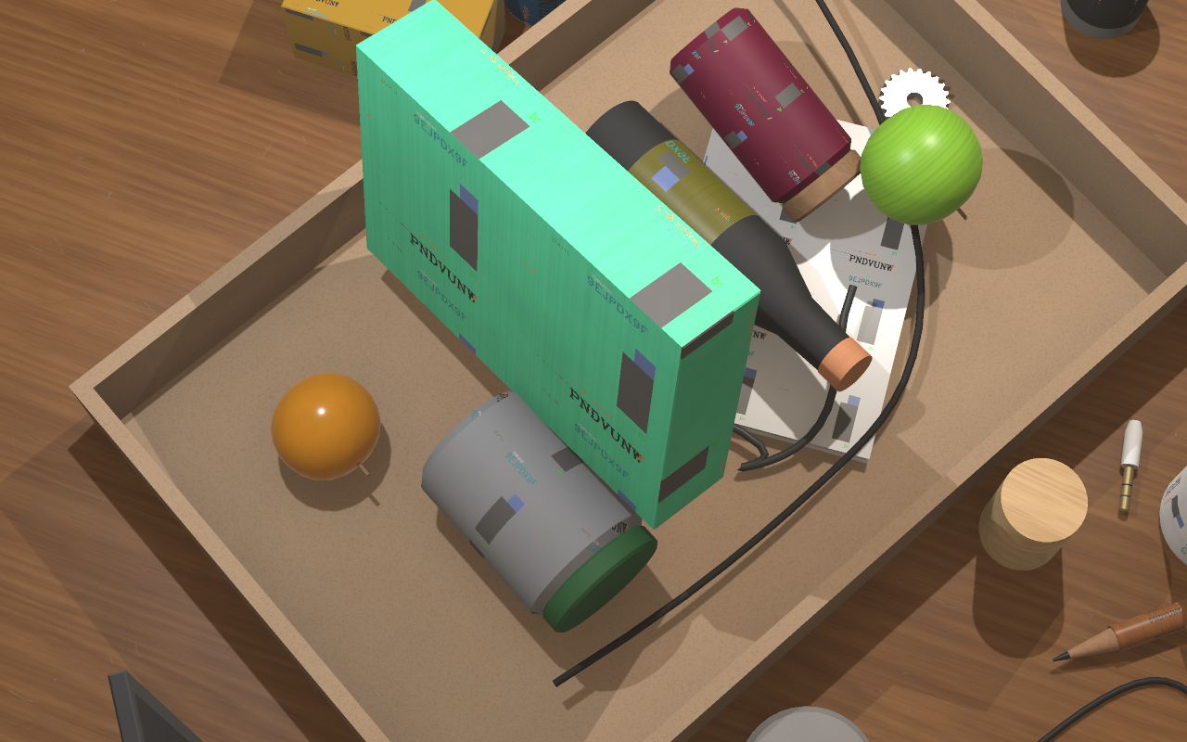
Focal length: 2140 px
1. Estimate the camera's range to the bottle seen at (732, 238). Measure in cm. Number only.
133
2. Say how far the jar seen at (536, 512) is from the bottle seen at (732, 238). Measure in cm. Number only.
22
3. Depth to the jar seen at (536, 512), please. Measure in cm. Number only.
126
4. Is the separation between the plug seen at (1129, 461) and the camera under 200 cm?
Yes.
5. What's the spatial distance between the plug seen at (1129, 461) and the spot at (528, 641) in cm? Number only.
40
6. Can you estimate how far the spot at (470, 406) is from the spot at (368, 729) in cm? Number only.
24
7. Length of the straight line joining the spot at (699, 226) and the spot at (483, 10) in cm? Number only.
20
